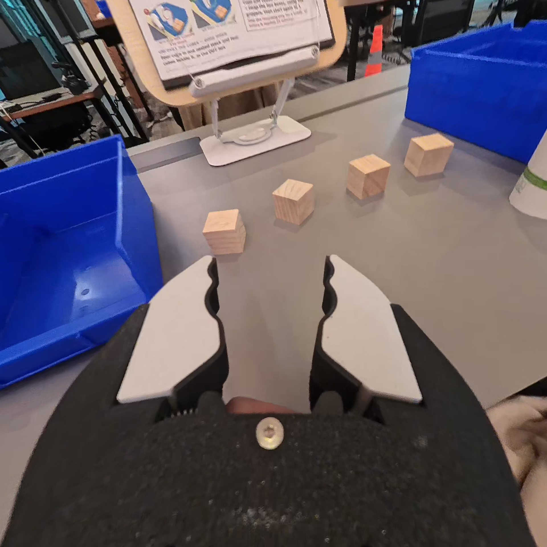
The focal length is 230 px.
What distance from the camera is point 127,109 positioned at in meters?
2.018

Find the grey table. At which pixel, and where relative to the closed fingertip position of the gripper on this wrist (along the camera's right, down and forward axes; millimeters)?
(414, 281), offset (141, 17, 85)

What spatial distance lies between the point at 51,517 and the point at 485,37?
735mm

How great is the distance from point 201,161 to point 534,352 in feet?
1.822

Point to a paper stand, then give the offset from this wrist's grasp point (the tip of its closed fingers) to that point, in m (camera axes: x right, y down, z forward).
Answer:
(254, 142), offset (-0.038, -0.268, 0.342)

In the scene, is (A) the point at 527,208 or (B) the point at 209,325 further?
(A) the point at 527,208

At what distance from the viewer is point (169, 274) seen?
0.285m

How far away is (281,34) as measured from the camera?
35.3cm

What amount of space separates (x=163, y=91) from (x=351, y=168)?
0.299 m

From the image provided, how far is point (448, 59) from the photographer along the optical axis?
13.66 inches

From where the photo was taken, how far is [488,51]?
0.432m

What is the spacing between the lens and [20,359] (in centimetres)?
18.2

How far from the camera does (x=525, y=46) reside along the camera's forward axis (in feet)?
1.334

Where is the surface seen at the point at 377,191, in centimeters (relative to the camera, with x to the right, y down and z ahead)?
(14.5, -11.5, 32.2)

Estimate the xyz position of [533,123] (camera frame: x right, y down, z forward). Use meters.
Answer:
(0.328, -0.189, 0.289)

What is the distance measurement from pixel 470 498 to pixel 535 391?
0.266 metres

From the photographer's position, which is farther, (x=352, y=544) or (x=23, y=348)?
(x=23, y=348)

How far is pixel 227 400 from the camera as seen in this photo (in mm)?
185

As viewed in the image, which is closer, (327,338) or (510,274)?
(327,338)
